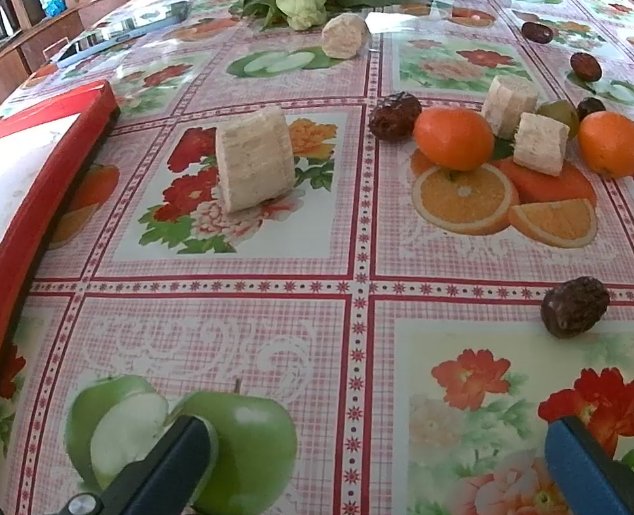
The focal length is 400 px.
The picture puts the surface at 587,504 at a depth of 65mm.
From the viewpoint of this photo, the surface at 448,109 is 156mm away.
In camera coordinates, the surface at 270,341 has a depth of 131mm.
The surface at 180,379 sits 126mm from the camera.
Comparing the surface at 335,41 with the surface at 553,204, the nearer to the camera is the surface at 553,204.
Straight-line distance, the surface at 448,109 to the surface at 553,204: 62mm.
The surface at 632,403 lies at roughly 97mm from the camera.
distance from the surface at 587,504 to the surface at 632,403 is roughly 55mm
